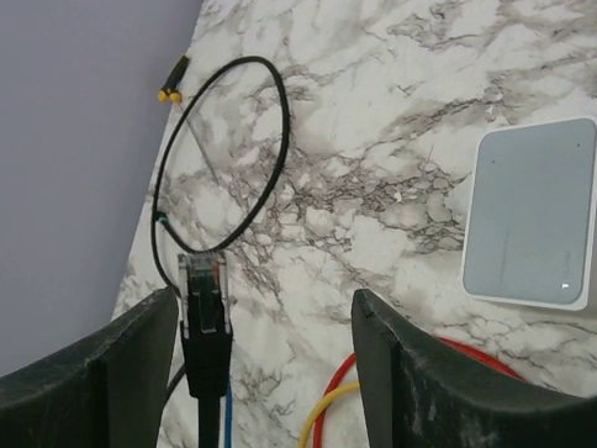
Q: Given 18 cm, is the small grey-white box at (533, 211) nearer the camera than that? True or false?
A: false
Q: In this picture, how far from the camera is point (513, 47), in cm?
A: 32.5 cm
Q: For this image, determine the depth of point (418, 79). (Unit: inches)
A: 14.9 in
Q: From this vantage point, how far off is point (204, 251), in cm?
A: 55.6 cm
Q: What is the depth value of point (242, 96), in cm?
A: 57.3 cm
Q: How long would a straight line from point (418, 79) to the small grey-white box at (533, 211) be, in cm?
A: 15.7 cm
